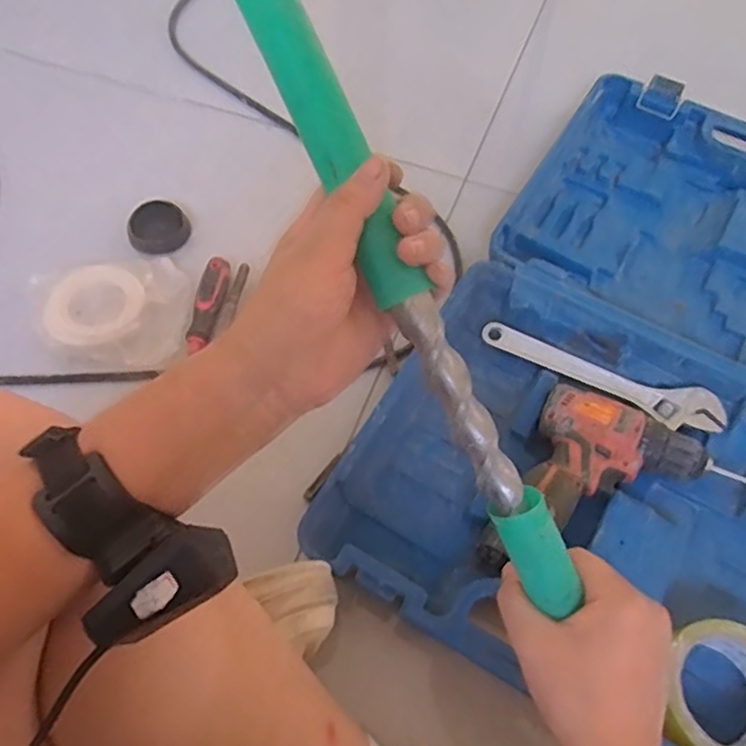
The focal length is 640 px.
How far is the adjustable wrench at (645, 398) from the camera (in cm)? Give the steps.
Edges: (482, 339), (727, 418)
Physical span parallel to the image plane ~ 26.2 cm
Span in the image = sqrt((727 - 482)**2 + (418 - 339)**2) = 257 px
Distance from the camera = focal length * physical span / span in the image = 640 * 26.2 / 257 = 65.2 cm
